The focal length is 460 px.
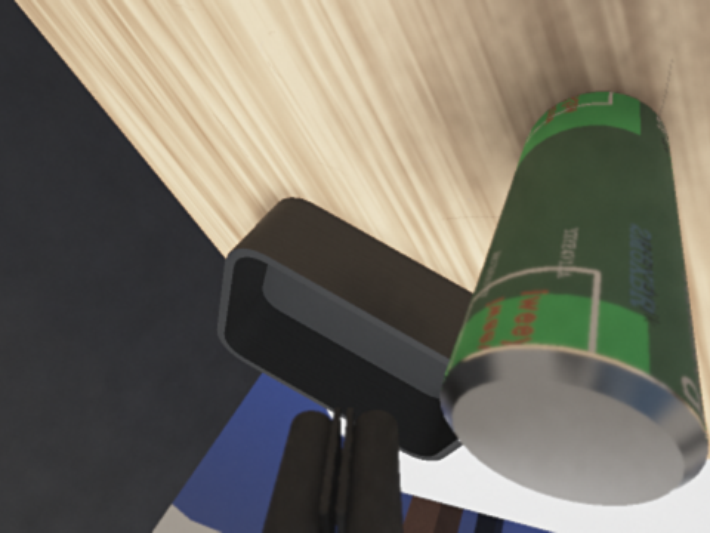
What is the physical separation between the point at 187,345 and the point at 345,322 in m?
0.38

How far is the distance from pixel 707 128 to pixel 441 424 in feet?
0.78

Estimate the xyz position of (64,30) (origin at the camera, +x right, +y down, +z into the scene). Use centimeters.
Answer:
(-16.0, -13.0, 26.1)

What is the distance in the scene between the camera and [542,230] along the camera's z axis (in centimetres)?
11.1

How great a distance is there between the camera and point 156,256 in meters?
0.59

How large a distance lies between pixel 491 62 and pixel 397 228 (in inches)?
3.97

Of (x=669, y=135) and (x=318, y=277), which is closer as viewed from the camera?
(x=669, y=135)

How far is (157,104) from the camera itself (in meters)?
0.27

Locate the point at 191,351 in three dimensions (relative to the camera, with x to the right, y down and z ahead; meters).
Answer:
(-0.222, 0.116, 0.634)

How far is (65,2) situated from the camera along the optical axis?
248mm

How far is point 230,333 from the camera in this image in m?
0.32

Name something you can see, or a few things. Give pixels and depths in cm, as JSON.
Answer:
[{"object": "can", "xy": [585, 317], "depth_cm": 8.5}, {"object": "tray", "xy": [335, 336], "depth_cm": 34.2}]

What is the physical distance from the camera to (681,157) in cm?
16.9

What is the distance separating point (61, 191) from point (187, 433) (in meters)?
0.34

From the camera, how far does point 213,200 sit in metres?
0.30

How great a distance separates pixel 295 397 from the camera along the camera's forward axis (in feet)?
7.10
